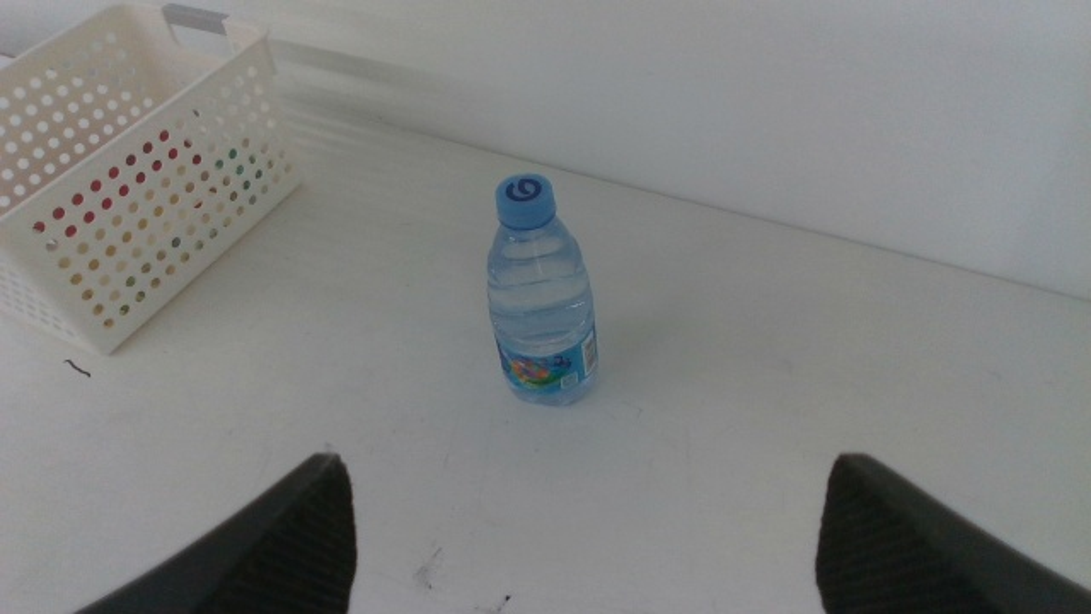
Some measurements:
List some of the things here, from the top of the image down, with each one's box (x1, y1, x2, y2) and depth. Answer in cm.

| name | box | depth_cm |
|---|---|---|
| white plastic basket | [0, 5, 300, 353] | 52.7 |
| blue plastic water bottle | [488, 174, 598, 404] | 43.1 |

